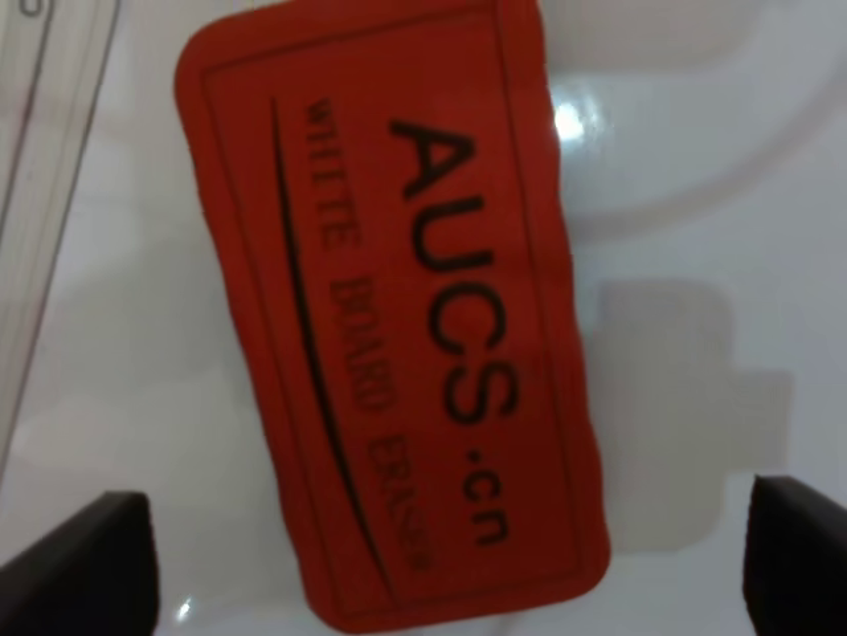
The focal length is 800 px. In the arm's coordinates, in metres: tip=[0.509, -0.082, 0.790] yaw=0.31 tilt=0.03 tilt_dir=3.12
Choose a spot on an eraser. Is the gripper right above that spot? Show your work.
Eraser: pixel (396, 305)
Going straight down, the gripper lands at: (441, 462)
Gap right in the picture ≈ -0.008 m
Gap up in the picture ≈ 0.028 m
Picture right, in the arm's axes = (cos(yaw), sin(yaw)) = (cos(0.31), sin(0.31)) = (0.952, 0.305)
Picture up, in the arm's axes = (-sin(yaw), cos(yaw)) = (-0.305, 0.952)
Move = gap right × picture right + gap up × picture up = -0.008 × (0.952, 0.305) + 0.028 × (-0.305, 0.952) = (-0.016, 0.024) m
Goal = tip + move = (0.509, -0.082) + (-0.016, 0.024) = (0.493, -0.058) m
Distance to move = √((-0.016)² + 0.024²) = 0.029 m
Lined up (within 0.02 m)? 0.029 ≥ 0.02, so no
